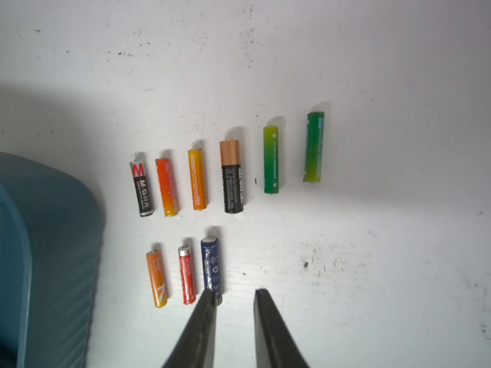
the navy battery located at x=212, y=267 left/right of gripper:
Left.
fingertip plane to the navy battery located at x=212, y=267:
51 mm.
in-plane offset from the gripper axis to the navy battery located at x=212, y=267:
Left: 13 mm and down: 35 mm.
